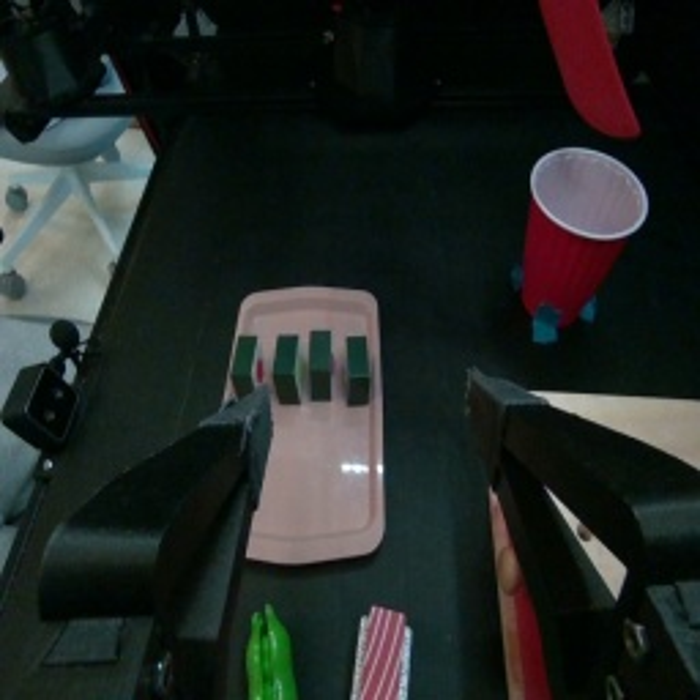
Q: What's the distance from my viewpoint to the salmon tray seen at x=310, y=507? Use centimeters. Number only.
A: 36.4
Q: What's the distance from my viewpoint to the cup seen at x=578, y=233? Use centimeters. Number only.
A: 37.7
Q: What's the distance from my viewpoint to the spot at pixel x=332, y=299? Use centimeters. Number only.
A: 47.0
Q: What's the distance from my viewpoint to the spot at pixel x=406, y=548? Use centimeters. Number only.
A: 34.8
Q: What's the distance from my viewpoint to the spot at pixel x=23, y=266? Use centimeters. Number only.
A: 149.0
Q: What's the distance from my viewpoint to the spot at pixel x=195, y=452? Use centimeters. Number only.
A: 9.9
